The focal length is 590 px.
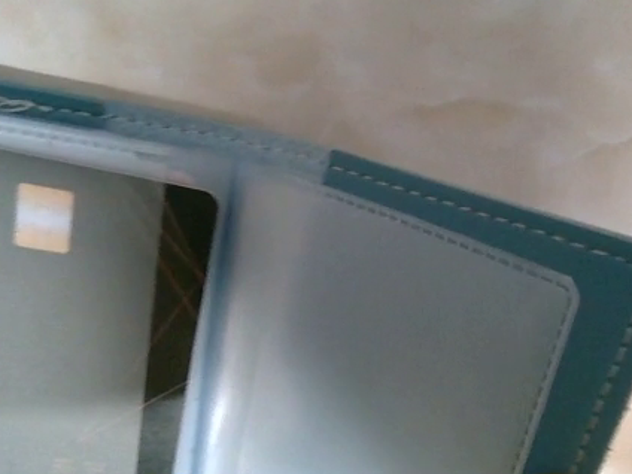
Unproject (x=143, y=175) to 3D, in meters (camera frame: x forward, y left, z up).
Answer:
(0.102, 0.029, 0.010)

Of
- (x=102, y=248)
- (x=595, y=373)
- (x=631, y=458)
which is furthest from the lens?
(x=631, y=458)

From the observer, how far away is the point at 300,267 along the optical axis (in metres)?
0.100

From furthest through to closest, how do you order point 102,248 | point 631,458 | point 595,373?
point 631,458, point 102,248, point 595,373

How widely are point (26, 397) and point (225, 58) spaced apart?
0.073 meters

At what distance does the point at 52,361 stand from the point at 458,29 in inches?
3.84

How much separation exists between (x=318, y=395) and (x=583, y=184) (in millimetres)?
73

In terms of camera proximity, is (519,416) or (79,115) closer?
(519,416)

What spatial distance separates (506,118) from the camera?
0.118 m

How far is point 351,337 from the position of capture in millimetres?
95

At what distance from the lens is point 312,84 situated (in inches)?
4.39

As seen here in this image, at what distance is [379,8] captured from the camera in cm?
10.9

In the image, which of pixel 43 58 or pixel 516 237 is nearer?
pixel 516 237

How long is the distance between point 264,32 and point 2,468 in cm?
9.7

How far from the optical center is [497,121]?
118 mm

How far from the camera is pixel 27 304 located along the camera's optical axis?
0.349 ft

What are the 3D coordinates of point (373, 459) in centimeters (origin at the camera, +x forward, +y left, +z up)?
(9.6, -1.0, -3.8)

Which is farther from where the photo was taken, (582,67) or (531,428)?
(582,67)

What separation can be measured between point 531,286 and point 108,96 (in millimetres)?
79

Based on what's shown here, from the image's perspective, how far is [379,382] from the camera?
0.306ft

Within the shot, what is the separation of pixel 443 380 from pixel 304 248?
0.032 meters

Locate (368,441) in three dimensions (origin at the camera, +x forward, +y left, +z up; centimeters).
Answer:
(9.6, -0.9, -3.4)

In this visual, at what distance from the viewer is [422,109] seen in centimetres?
11.5
